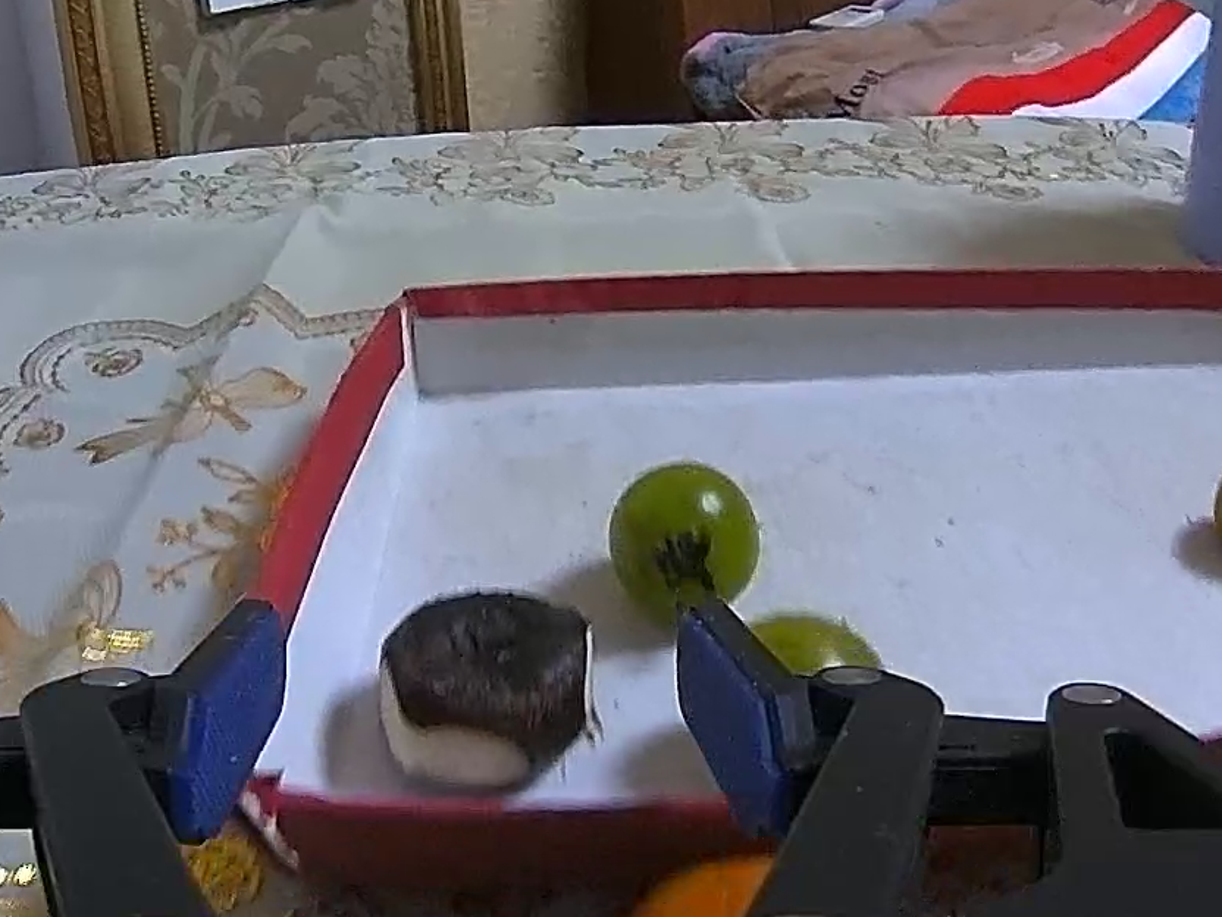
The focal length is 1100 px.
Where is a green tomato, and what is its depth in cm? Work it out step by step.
Position in the image: (682, 537)
Endpoints: (614, 570), (750, 507)
Size in pixels = sqrt((750 - 614)**2 + (570 - 507)**2) = 150 px
Real size ~ 3.2 cm
Depth = focal length * real size / size in pixels = 1100 * 3.2 / 150 = 23.5 cm
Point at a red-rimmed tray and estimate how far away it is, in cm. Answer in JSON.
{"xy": [332, 470], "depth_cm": 26.0}
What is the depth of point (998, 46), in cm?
122.9
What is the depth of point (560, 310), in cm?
32.7
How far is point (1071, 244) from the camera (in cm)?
43.1
